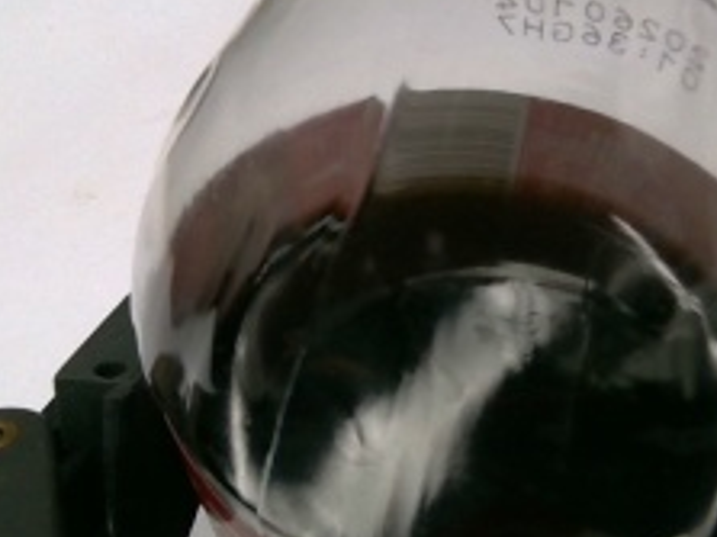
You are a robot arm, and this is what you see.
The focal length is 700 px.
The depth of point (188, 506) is 86 mm.
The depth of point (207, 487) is 72 mm.
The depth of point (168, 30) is 340 mm.
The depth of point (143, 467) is 79 mm.
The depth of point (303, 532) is 64 mm.
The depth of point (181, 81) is 312 mm.
